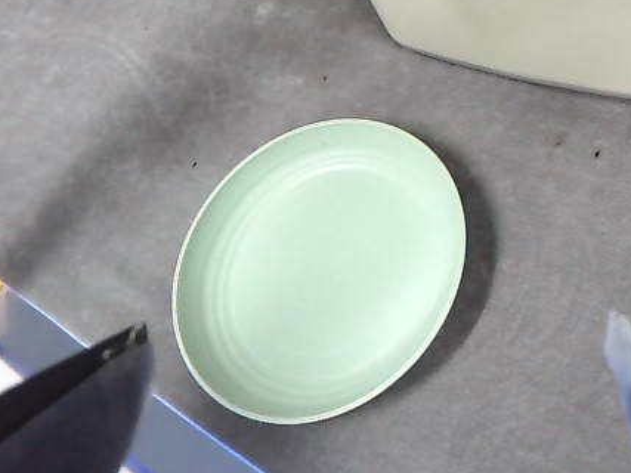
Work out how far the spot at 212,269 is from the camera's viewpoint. The spot at 212,269 sits about 46.3 centimeters away.
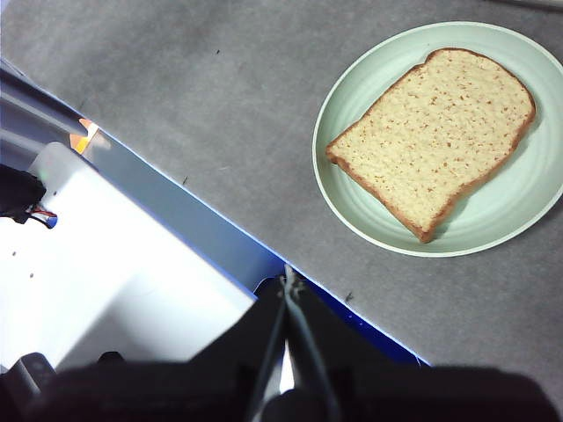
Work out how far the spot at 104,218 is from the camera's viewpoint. The spot at 104,218 sits about 46.1 centimeters away.
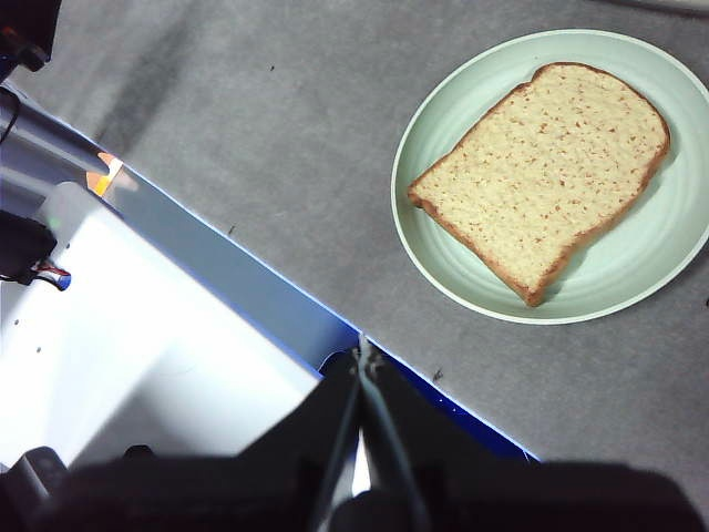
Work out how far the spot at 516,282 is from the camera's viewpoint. The spot at 516,282 sits about 30.9 centimeters away.
